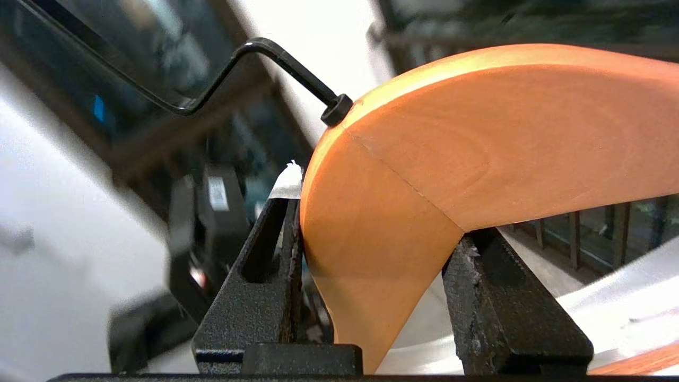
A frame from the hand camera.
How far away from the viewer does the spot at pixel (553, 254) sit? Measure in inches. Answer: 46 inches.
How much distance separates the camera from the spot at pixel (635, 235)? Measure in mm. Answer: 842 millimeters.
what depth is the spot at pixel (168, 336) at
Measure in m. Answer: 0.61 meters.
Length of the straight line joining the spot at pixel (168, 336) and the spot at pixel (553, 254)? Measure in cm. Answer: 118 centimeters.
